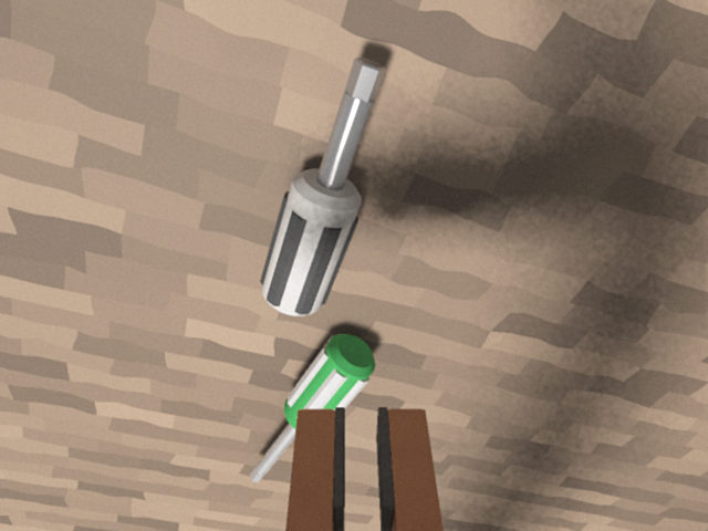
What is the distance between the camera and the screwdriver at (323, 388)?
Options: 115 mm | 210 mm
210 mm

Is the spot at (499, 410) nearer the camera than the spot at (123, 490) is?
Options: Yes | No
Yes

Along the viewing direction, how far away is the spot at (626, 339)?
Options: 323 mm | 228 mm
228 mm

Kindly provide the distance between the spot at (123, 490) and the screwdriver at (323, 388).
Options: 703 mm | 366 mm | 191 mm
191 mm

Compute the depth of the spot at (529, 185) in camera coordinates.
Options: 178 mm | 121 mm
178 mm

What's the camera depth reading for the spot at (158, 379)?
Options: 242 mm | 160 mm
242 mm

Between the spot at (158, 379) and the spot at (116, 453), what's the distance?
Options: 188 mm | 77 mm | 121 mm
77 mm

